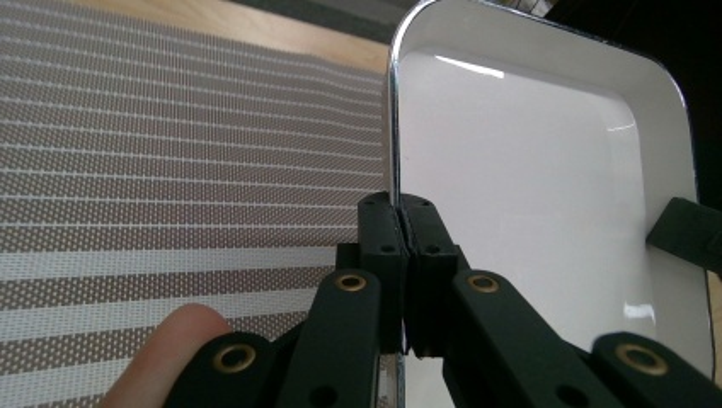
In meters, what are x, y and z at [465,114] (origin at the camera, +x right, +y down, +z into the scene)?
(0.046, -0.039, 0.162)

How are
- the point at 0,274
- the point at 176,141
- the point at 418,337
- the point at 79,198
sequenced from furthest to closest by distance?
the point at 176,141, the point at 79,198, the point at 0,274, the point at 418,337

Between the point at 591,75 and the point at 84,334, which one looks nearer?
the point at 84,334

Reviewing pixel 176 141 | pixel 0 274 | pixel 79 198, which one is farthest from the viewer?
pixel 176 141

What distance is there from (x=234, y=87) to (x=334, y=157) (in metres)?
0.077

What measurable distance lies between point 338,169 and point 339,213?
0.032 metres

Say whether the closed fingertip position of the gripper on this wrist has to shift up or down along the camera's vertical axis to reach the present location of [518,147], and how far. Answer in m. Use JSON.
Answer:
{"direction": "up", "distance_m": 0.033}

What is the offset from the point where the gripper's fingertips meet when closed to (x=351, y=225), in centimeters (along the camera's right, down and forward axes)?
(-1.5, 0.5, 11.0)

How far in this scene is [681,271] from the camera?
0.162 metres

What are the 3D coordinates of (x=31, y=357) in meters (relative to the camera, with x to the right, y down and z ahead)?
(-0.121, 0.057, 0.135)

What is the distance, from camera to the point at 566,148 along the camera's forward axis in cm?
17.4

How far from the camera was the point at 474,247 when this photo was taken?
13.6 centimetres

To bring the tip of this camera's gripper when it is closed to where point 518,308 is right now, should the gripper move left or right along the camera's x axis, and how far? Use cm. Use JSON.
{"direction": "right", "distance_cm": 1.8}

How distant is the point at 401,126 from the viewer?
14.3 centimetres

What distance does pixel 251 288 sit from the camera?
181mm

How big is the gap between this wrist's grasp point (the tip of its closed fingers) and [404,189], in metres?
0.022

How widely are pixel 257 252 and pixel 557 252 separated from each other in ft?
0.462

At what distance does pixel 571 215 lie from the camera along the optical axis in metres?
0.164

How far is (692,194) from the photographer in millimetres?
161

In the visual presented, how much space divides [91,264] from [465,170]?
16.3cm

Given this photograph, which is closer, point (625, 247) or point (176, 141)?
point (625, 247)

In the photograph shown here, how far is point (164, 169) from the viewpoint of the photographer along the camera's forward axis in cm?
19.0

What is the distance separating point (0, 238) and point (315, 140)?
160 mm

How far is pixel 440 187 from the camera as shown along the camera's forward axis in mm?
139

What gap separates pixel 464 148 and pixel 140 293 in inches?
5.99

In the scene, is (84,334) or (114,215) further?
(114,215)

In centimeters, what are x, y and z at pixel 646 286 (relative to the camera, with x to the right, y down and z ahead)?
(13.0, 3.8, 16.7)
